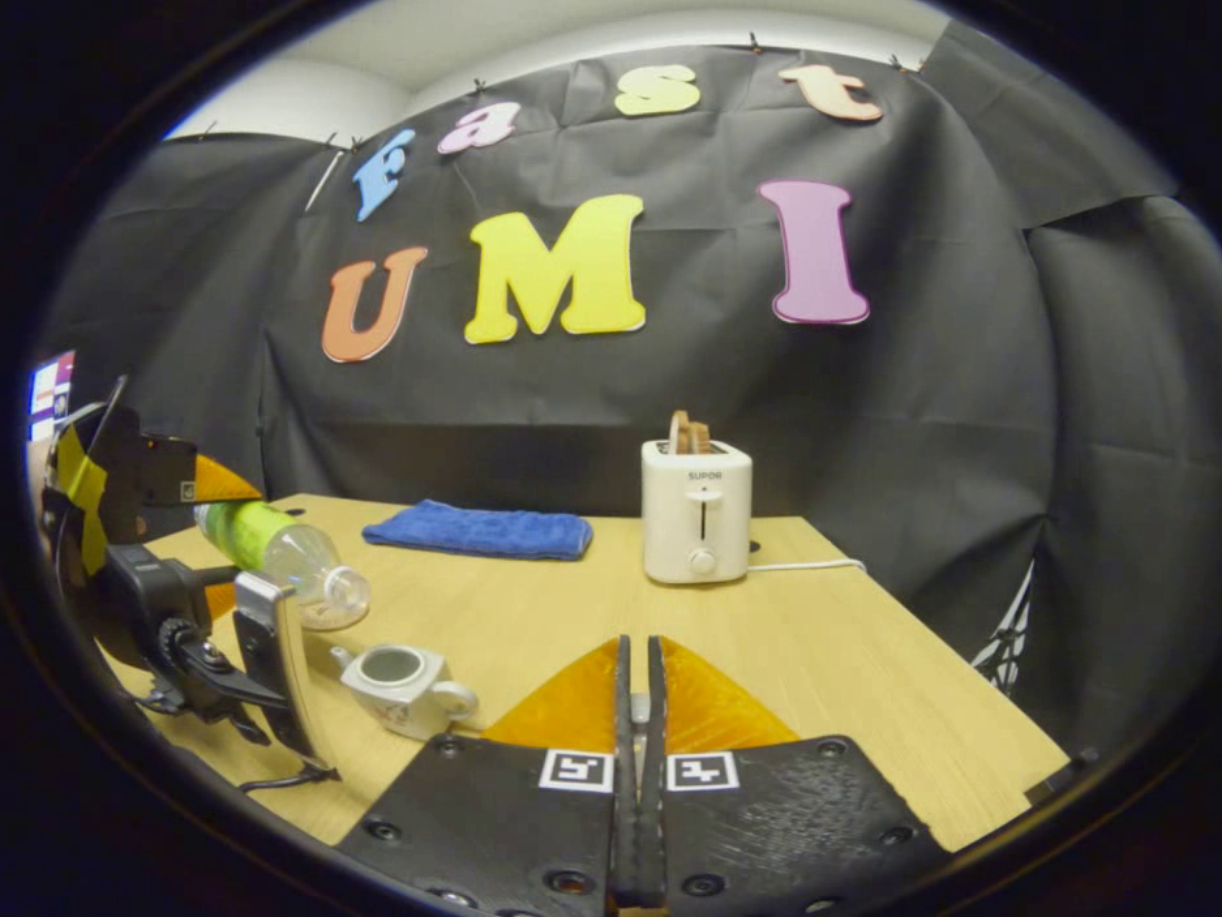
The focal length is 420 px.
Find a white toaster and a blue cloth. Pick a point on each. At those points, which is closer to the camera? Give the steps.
White toaster: at (698, 484), depth ≈ 45.0 cm
Blue cloth: at (437, 527), depth ≈ 58.4 cm
Compare the depths: 45.0 < 58.4
Closer: white toaster
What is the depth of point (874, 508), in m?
0.64
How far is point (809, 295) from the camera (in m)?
0.57
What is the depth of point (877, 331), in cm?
57.7
